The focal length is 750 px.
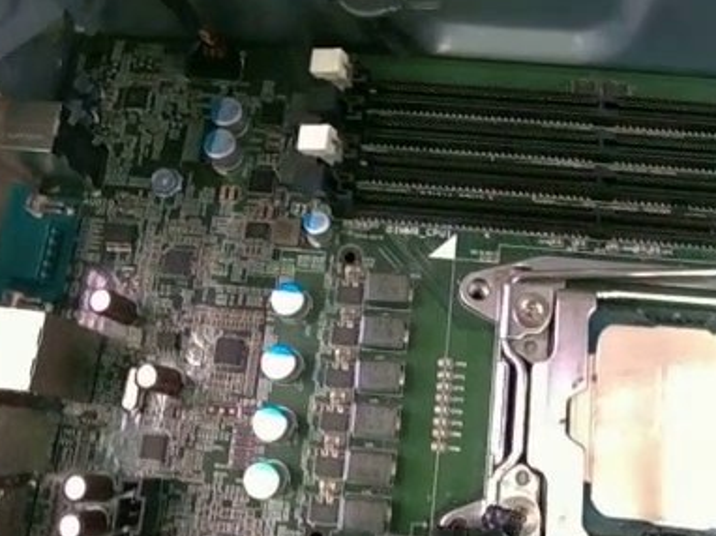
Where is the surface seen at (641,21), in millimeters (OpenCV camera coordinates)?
(69, -60, 176)

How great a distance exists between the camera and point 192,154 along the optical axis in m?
0.20

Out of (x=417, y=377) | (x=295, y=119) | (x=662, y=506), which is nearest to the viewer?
(x=662, y=506)

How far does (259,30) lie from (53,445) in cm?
11.7

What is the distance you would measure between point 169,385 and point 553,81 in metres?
0.12

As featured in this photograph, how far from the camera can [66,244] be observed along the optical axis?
0.20 meters

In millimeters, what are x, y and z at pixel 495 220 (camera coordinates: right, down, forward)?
(35, -12, 184)

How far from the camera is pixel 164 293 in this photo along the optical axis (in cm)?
19.0

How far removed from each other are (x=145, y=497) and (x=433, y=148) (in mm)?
108

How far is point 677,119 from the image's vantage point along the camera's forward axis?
0.602 ft

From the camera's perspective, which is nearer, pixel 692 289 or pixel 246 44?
pixel 692 289

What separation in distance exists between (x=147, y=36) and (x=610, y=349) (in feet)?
0.49

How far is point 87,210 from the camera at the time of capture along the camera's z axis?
7.80 inches

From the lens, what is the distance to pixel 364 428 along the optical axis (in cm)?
16.9

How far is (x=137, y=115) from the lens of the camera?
20.4 centimetres

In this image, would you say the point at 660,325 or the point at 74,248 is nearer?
the point at 660,325

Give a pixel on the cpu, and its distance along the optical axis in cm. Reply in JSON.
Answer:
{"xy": [675, 418], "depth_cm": 16.1}

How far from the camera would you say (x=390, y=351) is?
0.583 ft
